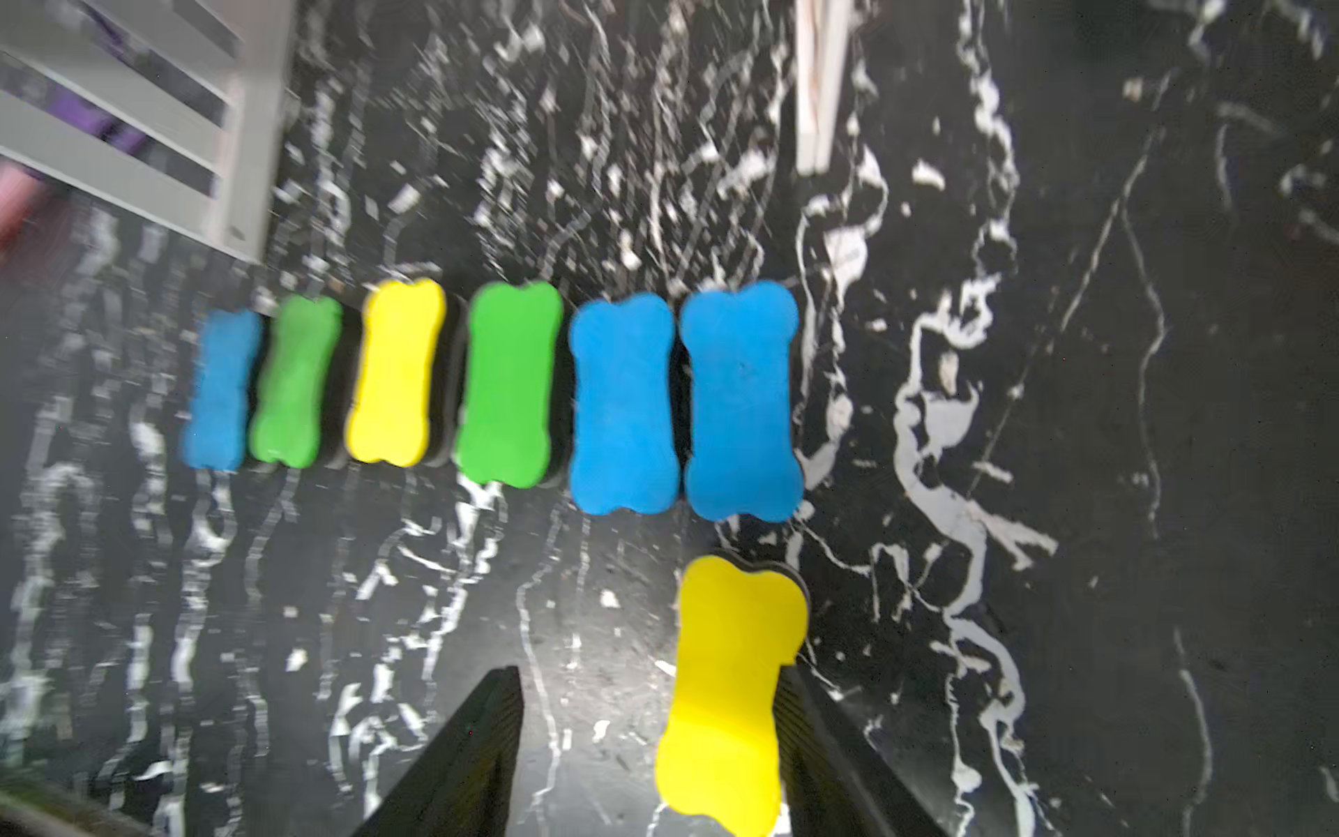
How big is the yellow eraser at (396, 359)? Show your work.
True size ≈ 6.9 cm
Edges: (383, 460), (407, 283)
Size in pixels = sqrt((407 - 383)^2 + (460 - 283)^2) = 179 px
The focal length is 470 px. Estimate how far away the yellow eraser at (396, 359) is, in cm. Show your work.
Depth = focal length * true size / size in pixels = 470 * 6.9 / 179 = 18.1 cm
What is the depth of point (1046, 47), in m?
0.154
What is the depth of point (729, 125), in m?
0.183
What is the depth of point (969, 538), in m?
0.144
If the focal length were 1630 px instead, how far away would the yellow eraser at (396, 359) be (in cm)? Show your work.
Depth = focal length * true size / size in pixels = 1630 * 6.9 / 179 = 62.8 cm
